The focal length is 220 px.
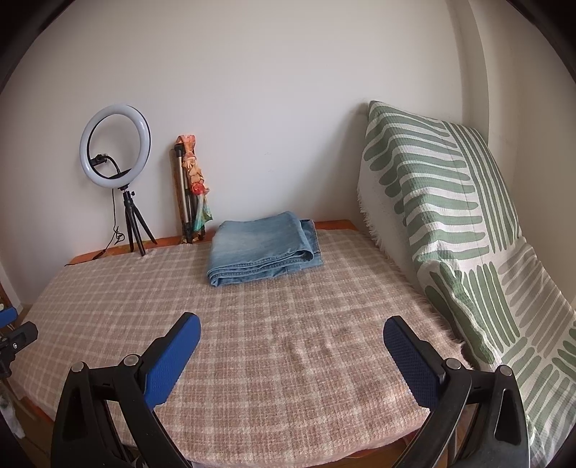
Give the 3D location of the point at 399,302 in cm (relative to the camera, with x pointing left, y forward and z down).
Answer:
(-21.9, 40.0, 11.0)

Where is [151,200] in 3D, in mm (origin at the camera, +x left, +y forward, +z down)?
(454, 613, -153)

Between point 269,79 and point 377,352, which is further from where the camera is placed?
point 269,79

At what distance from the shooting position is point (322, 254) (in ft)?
1.846

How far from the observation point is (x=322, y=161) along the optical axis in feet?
2.150

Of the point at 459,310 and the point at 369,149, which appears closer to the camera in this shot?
the point at 459,310

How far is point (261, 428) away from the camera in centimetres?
20.9

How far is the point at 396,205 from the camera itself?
1.747ft

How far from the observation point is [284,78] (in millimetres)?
503

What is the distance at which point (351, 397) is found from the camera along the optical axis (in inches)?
9.59

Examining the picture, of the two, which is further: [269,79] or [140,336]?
[269,79]

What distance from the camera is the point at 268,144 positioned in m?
0.603

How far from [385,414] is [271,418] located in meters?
0.150

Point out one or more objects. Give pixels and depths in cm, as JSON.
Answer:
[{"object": "jeans", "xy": [261, 248], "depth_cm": 51.8}, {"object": "green-striped cushion", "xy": [443, 216], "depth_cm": 45.7}]

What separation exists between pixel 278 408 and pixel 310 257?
0.316m

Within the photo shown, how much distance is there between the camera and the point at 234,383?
26.7 centimetres

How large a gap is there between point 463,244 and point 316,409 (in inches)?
20.68

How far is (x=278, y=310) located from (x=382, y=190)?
416 mm
